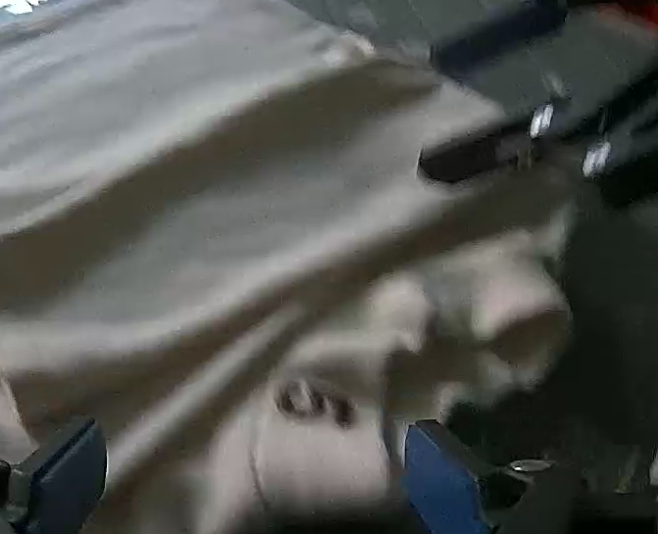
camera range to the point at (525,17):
10.8 inches
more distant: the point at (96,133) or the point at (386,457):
the point at (96,133)
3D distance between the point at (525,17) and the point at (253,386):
7.1 inches
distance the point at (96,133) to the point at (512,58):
9.1 inches
